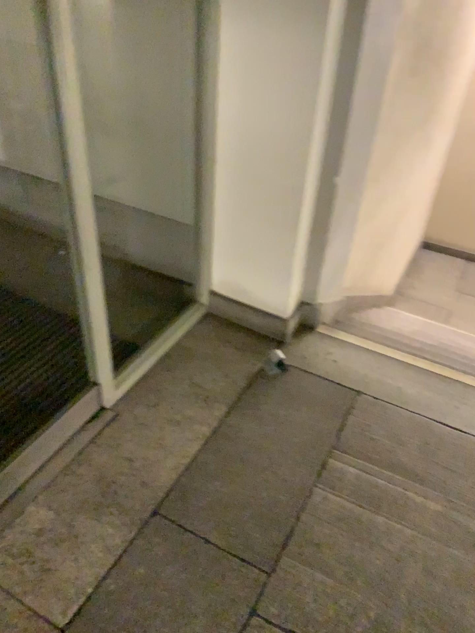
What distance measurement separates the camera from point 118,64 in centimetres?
206

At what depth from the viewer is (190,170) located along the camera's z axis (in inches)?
84.2

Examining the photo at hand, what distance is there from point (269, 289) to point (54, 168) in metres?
1.27

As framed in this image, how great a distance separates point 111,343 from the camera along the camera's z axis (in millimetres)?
1957

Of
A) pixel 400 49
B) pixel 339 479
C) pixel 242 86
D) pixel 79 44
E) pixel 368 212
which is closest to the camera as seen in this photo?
pixel 339 479

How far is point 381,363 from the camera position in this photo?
2051 mm

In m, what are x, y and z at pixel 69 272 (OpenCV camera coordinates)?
(-0.78, -0.18, 2.45)

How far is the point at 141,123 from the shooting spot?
2148 millimetres

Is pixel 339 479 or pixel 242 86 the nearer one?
pixel 339 479

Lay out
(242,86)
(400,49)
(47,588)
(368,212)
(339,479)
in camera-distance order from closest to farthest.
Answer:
(47,588) < (339,479) < (242,86) < (400,49) < (368,212)

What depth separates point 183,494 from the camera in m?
1.52

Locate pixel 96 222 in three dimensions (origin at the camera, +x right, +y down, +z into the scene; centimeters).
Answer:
(-68, -42, 256)

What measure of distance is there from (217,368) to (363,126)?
1016 mm

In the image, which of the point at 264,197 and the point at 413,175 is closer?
the point at 264,197

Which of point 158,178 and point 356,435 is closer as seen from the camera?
point 356,435

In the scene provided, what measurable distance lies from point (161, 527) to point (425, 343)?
163 cm

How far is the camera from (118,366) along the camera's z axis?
73.7 inches

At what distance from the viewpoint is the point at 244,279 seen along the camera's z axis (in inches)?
83.5

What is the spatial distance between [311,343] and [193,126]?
0.97 metres

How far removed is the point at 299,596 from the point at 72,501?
26.2 inches

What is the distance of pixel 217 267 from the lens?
7.05ft

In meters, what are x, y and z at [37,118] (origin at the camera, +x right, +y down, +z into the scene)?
(-0.93, -0.89, 2.46)

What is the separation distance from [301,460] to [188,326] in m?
0.76
